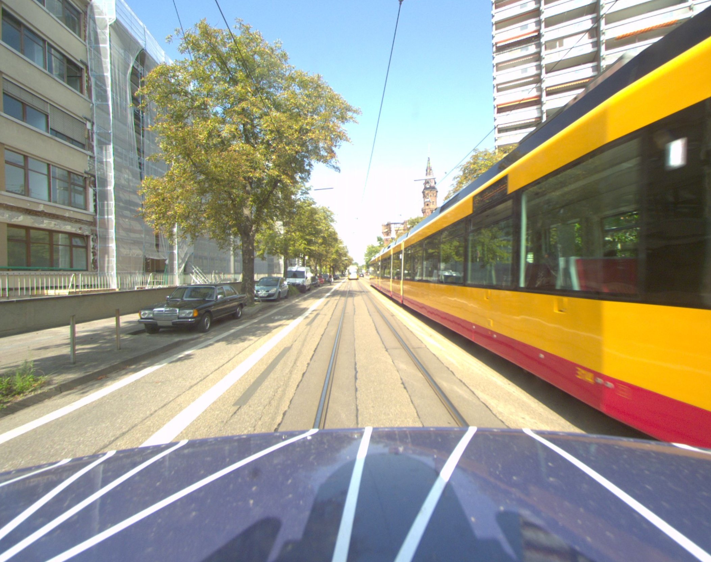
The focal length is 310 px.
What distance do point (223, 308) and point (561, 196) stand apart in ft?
33.5

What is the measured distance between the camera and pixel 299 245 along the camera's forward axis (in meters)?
32.3

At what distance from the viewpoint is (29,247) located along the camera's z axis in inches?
896

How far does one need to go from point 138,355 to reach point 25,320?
4.95 metres

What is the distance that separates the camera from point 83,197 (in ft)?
73.7

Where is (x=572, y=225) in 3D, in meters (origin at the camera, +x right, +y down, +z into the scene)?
(4.28, -1.09, 5.83)

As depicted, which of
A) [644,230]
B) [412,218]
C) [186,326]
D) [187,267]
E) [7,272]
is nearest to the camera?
[644,230]

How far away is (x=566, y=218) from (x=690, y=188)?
226cm

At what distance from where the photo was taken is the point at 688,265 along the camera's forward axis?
3.80m

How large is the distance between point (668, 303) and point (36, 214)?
2716cm

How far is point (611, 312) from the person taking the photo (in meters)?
3.43

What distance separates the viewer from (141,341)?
29.8 ft

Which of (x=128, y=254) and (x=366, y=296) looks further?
(x=128, y=254)

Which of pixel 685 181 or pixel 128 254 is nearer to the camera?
pixel 685 181

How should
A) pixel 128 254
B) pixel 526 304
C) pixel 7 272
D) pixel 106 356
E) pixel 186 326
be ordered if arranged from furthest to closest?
pixel 128 254
pixel 7 272
pixel 186 326
pixel 106 356
pixel 526 304

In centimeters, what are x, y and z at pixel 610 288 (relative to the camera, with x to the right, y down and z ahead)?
(297, 9, 343)

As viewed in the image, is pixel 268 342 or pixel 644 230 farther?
pixel 268 342

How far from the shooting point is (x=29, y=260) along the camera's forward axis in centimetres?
1862

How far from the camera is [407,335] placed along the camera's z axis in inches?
320

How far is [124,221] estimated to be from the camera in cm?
2353

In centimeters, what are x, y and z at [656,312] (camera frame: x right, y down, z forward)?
(216, 23, 210)

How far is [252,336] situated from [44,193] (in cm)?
2067

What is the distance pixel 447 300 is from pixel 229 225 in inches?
492
